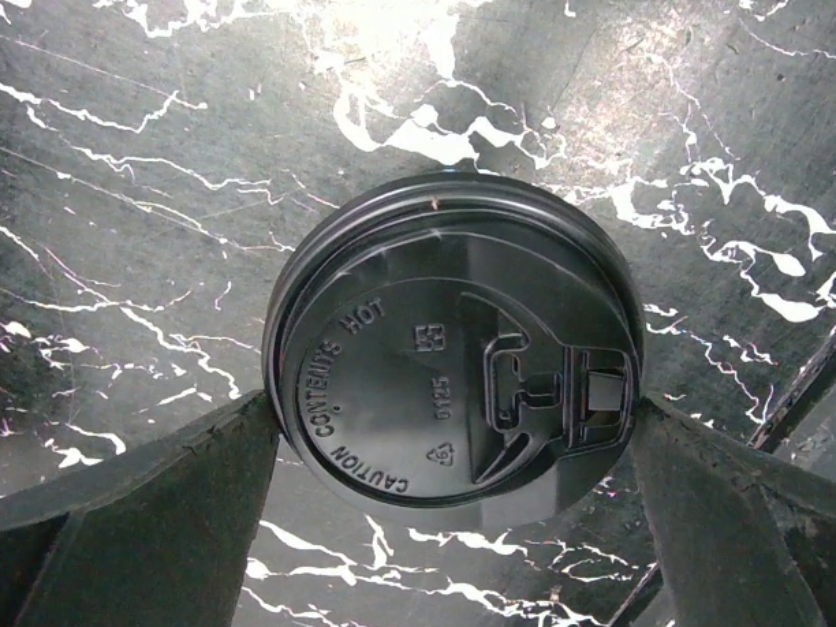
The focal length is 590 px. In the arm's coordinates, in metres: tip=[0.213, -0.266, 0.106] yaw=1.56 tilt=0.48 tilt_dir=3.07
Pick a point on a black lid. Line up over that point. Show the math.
Black lid: at (454, 333)
Spot straight below the gripper: (452, 403)
Gap right in the picture ≈ 0.000 m
Gap up in the picture ≈ 0.027 m
Picture right, in the arm's axes = (cos(yaw), sin(yaw)) = (cos(1.56), sin(1.56)) = (0.011, 1.000)
Picture up, in the arm's axes = (-sin(yaw), cos(yaw)) = (-1.000, 0.011)
Move = gap right × picture right + gap up × picture up = 0.000 × (0.011, 1.000) + 0.027 × (-1.000, 0.011) = (-0.027, 0.000) m
New position = tip + move = (0.213, -0.266) + (-0.027, 0.000) = (0.186, -0.266) m
Length of the move = √((-0.027)² + 0.000²) = 0.027 m
Lined up before moving (within 0.02 m)? 0.027 ≥ 0.02, so no
